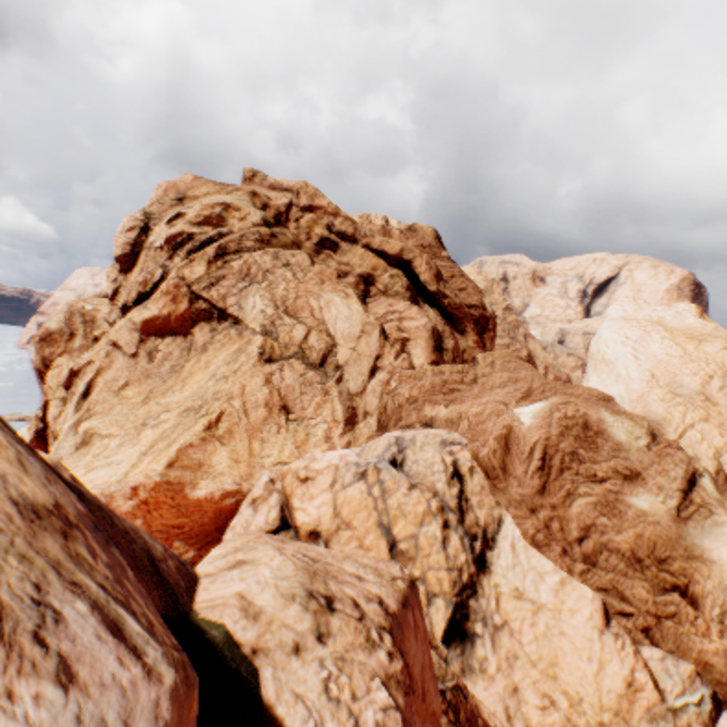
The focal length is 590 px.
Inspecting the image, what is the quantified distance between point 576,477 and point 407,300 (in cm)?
2160

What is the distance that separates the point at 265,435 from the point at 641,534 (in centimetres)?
2018

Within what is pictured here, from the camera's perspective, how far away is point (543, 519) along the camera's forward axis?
28342mm

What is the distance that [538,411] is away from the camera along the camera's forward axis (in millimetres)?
29653

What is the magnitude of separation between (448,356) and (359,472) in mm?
17360

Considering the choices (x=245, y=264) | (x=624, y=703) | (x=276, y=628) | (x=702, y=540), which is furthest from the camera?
(x=245, y=264)

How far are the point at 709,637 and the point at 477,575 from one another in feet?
32.3

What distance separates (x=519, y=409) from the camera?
3009cm

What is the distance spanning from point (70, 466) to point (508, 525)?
2419 cm

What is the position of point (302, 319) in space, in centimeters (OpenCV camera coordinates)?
(-394, -310, 3934)

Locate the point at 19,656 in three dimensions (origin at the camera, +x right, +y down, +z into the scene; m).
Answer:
(-1.95, 1.64, 3.72)

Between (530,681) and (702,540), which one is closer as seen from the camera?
(530,681)

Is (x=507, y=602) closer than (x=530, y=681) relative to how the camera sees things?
No

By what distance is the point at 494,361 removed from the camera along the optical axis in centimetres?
3900

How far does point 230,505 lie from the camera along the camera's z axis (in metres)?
33.8

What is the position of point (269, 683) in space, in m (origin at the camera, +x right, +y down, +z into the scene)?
(-1.01, 3.48, 7.07)

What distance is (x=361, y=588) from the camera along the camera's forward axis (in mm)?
9600

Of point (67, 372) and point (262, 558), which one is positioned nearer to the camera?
point (262, 558)

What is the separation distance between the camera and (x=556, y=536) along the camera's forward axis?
28.0m

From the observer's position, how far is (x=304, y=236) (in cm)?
4554

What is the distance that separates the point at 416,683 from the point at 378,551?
729 inches

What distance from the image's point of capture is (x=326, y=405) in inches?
1462

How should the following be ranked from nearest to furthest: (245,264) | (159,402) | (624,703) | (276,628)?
(276,628) → (624,703) → (159,402) → (245,264)
